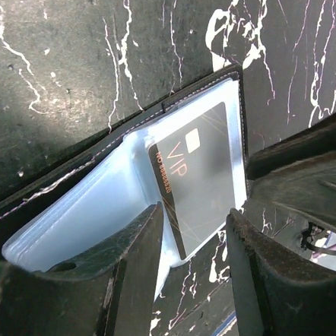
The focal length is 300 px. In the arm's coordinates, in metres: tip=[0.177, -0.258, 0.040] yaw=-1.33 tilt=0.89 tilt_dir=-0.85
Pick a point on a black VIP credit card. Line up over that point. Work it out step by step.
Black VIP credit card: at (198, 178)
Where the gripper would land: (172, 202)
Offset right in the image ~ 0.019 m
Offset up in the image ~ 0.007 m
Image right, in the arm's axes = (cos(yaw), sin(yaw)) = (cos(-1.33), sin(-1.33)) = (0.238, -0.971)
Image up, in the arm's axes = (-sin(yaw), cos(yaw)) = (0.971, 0.238)
Move = offset right * image right + offset up * image up = 0.019 * (0.238, -0.971) + 0.007 * (0.971, 0.238) = (0.011, -0.017) m
Target = tip + move = (0.177, -0.258) + (0.011, -0.017) = (0.188, -0.275) m
Length of the move = sqrt(0.011**2 + (-0.017)**2) = 0.02025 m
Lined up before the move (within 0.02 m)? 0.02025 >= 0.02, so no
